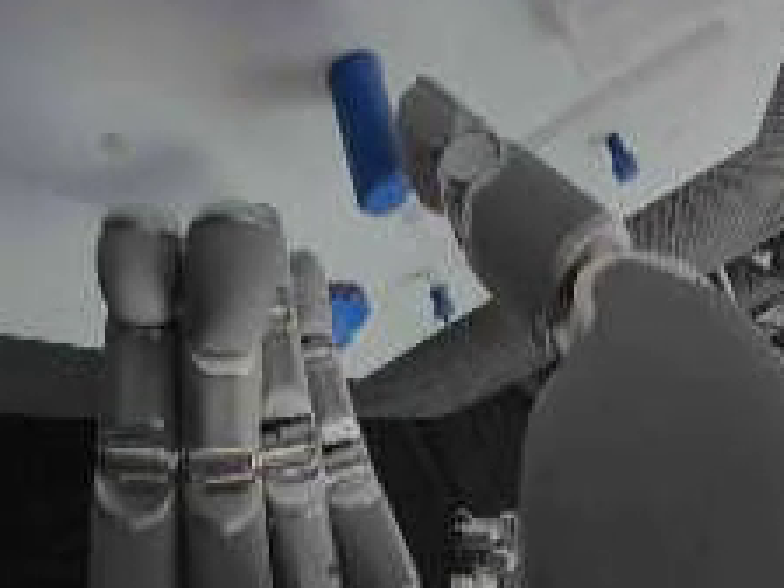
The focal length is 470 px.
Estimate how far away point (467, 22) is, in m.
0.143
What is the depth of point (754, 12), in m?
0.173
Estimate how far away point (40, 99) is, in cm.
9.7
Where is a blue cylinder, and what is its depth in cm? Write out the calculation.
Location: (358, 82)
Endpoints: (350, 52), (386, 213)
Span in the image = sqrt((386 - 350)^2 + (213 - 52)^2) = 165 px
Real span: about 4.1 cm
Distance = focal length * real span / span in the image = 470 * 4.1 / 165 = 11.7 cm
